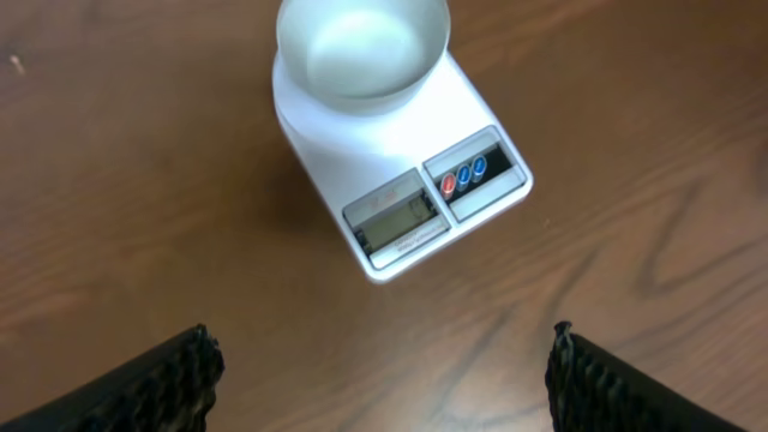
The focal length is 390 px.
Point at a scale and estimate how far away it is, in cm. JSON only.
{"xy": [417, 168], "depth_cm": 30.7}
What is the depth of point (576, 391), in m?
0.091
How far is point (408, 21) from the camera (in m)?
0.307
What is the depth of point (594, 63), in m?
0.353
